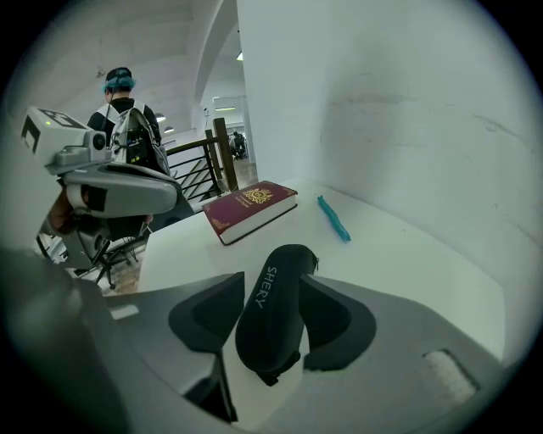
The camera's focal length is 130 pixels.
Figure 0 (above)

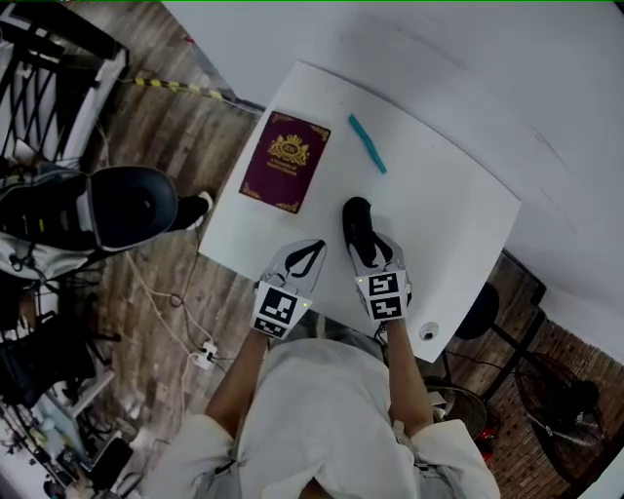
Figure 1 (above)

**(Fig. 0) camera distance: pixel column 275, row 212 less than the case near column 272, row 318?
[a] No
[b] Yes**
a

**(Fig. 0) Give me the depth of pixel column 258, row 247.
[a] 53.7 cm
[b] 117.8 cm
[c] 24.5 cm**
c

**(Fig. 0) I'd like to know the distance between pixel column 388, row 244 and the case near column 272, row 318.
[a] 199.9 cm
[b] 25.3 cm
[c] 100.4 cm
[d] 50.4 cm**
b

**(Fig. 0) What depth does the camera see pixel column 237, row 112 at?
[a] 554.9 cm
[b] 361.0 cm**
b

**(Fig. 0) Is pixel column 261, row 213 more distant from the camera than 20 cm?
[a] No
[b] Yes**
b

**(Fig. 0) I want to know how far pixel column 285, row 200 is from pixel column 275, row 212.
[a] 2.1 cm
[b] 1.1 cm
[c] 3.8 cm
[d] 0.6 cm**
c

